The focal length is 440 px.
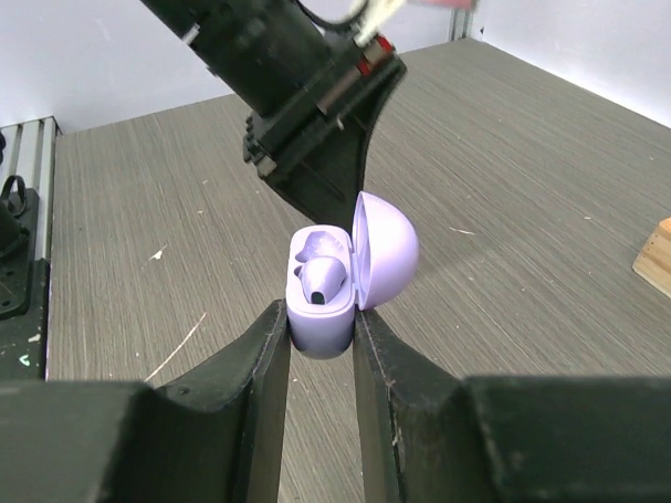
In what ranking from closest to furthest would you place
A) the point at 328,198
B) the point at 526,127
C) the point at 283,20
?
the point at 283,20, the point at 328,198, the point at 526,127

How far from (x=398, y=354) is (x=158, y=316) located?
0.31 metres

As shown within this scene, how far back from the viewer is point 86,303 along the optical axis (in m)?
0.38

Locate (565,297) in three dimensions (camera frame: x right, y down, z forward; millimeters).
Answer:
(186, 38, 353)

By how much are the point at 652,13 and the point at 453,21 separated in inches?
13.90

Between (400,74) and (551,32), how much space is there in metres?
0.58

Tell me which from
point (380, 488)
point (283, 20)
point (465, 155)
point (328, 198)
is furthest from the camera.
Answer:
point (465, 155)

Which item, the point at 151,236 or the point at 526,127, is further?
the point at 526,127

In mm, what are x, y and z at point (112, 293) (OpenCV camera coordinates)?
(-200, 38, 382)

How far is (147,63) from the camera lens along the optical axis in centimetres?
64.8

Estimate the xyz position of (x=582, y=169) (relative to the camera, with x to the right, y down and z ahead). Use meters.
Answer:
(0.269, -0.089, 0.477)

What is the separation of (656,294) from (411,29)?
2.078 ft

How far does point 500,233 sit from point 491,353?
0.14m

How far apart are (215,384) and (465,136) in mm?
523

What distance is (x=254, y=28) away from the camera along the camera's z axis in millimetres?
209

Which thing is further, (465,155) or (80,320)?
(465,155)

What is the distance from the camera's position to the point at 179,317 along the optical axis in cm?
35.8

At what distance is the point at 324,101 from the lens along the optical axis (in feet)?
0.74

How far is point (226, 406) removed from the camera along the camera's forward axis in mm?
60

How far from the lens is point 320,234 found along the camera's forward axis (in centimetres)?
14.7

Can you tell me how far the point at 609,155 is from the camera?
1.618ft

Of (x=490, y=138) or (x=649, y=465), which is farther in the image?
(x=490, y=138)

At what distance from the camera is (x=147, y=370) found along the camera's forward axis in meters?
0.32
